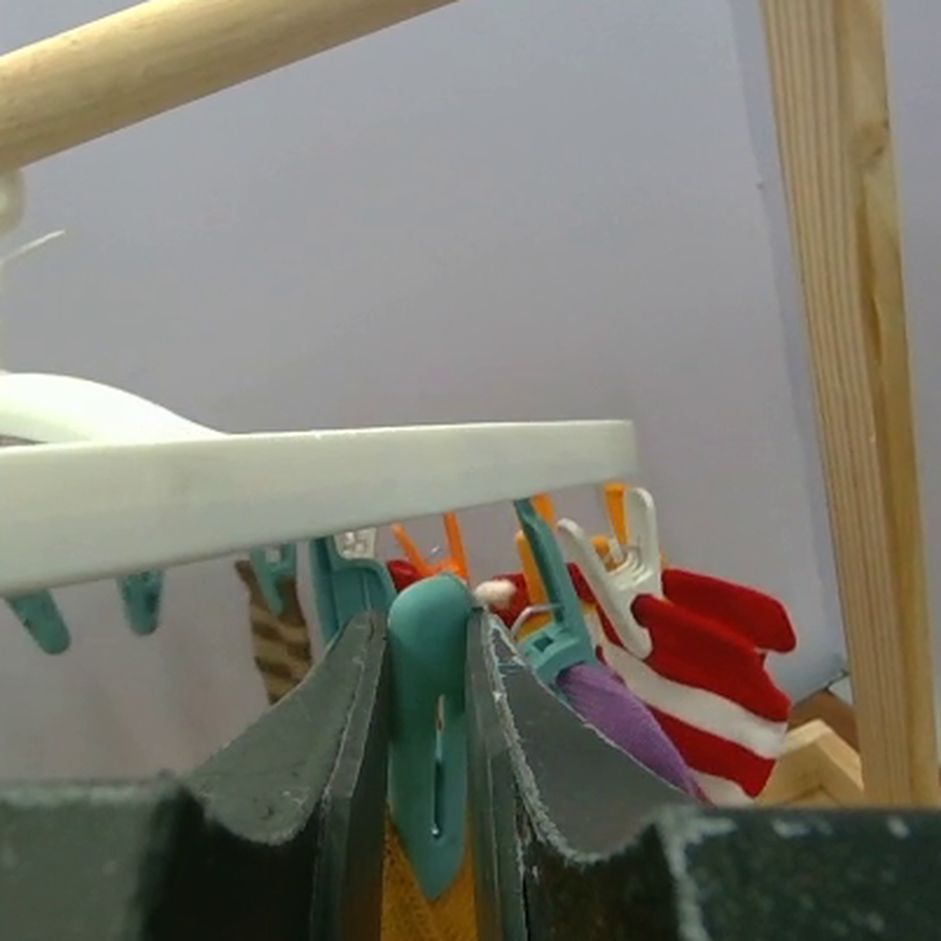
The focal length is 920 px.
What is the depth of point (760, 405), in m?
0.668
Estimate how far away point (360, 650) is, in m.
0.122
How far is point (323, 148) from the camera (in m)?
0.516
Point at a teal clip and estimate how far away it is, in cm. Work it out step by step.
Position in the image: (426, 622)
Opposite edges: (419, 883), (433, 577)
Apparent size = sqrt((433 - 419)^2 + (883 - 577)^2) = 306 px
True size ≈ 4.8 cm
Distance from the camera = focal length * true size / apparent size = 920 * 4.8 / 306 = 14.4 cm
